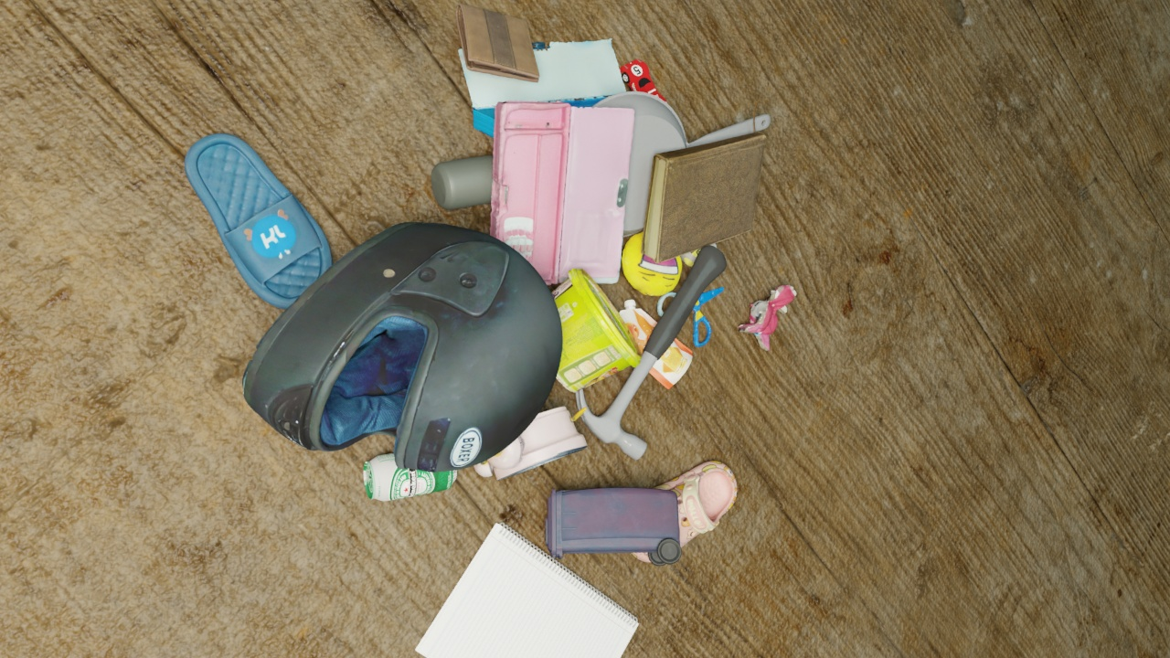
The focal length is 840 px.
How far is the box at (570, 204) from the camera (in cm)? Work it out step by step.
Edge pixels: (554, 102), (554, 284)
Physical size ≈ 22.9 cm
Apparent size = 284 − 102 = 182 px
Depth = focal length × physical size ÷ apparent size = 840 × 22.9 ÷ 182 = 105.7 cm
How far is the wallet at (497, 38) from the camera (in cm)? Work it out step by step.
Edge pixels: (461, 42), (531, 42)
Physical size ≈ 9.1 cm
Apparent size = 531 − 461 = 70 px
Depth = focal length × physical size ÷ apparent size = 840 × 9.1 ÷ 70 = 109.2 cm
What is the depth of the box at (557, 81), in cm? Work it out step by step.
Edge pixels: (469, 94), (618, 62)
Physical size ≈ 20.6 cm
Apparent size = √((618 − 469)² + (94 − 62)²) = 152 px
Depth = focal length × physical size ÷ apparent size = 840 × 20.6 ÷ 152 = 113.8 cm
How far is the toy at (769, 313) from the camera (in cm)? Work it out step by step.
Edge pixels: (790, 285), (760, 347)
Physical size ≈ 10.3 cm
Apparent size = √((790 − 760)² + (347 − 285)²) = 69 px
Depth = focal length × physical size ÷ apparent size = 840 × 10.3 ÷ 69 = 125.4 cm
